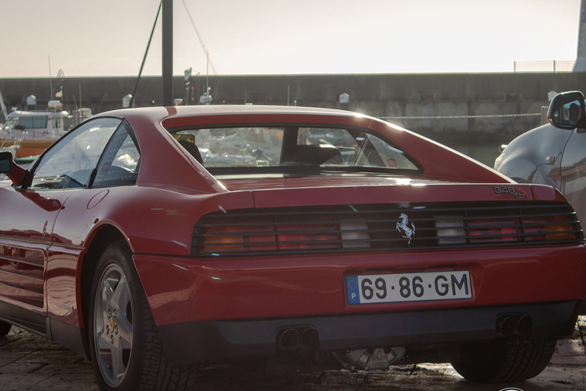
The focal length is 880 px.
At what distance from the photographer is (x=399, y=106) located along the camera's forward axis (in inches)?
2026

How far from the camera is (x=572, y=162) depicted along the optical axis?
5420 millimetres

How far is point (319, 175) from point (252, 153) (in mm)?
614

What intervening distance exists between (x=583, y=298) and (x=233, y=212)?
1.55 meters

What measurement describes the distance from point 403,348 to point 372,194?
676mm

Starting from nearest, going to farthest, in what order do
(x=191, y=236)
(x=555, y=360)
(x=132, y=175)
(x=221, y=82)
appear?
(x=191, y=236), (x=132, y=175), (x=555, y=360), (x=221, y=82)

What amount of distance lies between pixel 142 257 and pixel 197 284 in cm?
31

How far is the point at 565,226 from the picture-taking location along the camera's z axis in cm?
366

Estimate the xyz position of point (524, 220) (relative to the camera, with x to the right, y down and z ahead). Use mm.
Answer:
(945, 102, 3592)

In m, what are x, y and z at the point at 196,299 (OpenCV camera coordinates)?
(-0.35, 0.38, 3.16)

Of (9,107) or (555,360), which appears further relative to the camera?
(9,107)

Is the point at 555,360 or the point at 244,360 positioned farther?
the point at 555,360

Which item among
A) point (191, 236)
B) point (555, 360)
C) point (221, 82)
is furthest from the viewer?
point (221, 82)

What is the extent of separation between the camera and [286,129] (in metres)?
4.51

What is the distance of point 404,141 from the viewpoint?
4.42 meters

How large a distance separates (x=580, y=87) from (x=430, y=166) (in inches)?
2002

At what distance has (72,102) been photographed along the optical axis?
51.6m

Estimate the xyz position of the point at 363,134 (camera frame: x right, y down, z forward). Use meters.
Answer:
(0.36, -0.31, 4.49)

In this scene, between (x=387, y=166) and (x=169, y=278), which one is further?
(x=387, y=166)

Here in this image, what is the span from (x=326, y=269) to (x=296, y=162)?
4.15 ft

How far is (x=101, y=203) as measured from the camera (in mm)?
3781

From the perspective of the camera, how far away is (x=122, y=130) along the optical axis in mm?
4206

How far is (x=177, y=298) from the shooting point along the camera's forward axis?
10.5ft
